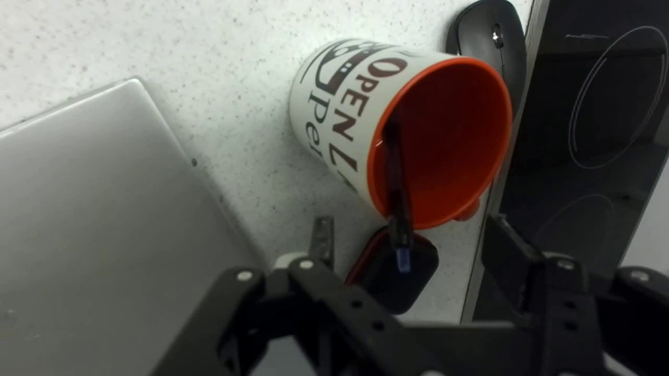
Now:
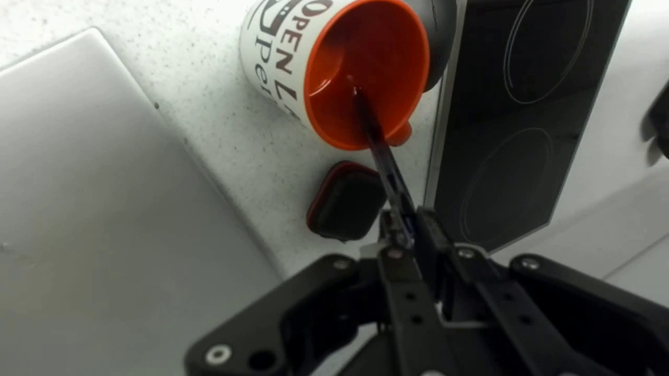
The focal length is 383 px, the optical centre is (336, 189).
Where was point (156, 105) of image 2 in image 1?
[193, 162]
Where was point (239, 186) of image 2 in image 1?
[273, 248]
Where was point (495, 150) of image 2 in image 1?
[553, 217]
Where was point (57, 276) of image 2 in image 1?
[62, 346]
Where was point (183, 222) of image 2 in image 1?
[208, 288]
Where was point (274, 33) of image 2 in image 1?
[332, 92]
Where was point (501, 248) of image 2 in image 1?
hidden
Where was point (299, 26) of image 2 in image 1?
[365, 87]
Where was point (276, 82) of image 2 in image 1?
[331, 146]
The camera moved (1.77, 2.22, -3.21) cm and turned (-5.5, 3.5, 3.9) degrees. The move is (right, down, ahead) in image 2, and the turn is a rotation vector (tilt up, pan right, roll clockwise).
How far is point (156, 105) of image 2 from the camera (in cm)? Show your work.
Same point in image 1: (193, 162)
Lens distortion: small
Corrected for the turn = (193, 162) rotated by (5.5, -3.5, -3.9) degrees = (161, 135)
Disparity in y = 135 - 105 = 30 px
Pixels from centre = 135 - 189 = -54 px
Depth = (focal length * move down - pixels from centre * move ahead) / disparity = (383 * 2.22 - (-54) * (-3.21)) / 30 = (850.26 - 173.34) / 30 = 676.92 / 30 = 22.6 cm
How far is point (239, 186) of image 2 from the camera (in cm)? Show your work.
Same point in image 1: (273, 248)
Lens distortion: small
Corrected for the turn = (273, 248) rotated by (5.5, -3.5, -3.9) degrees = (252, 216)
Disparity in y = 216 - 186 = 30 px
Pixels from centre = 216 - 189 = 27 px
Depth = (focal length * move down - pixels from centre * move ahead) / disparity = (383 * 2.22 - 27 * (-3.21)) / 30 = (850.26 - (-86.67)) / 30 = 936.93 / 30 = 31.2 cm
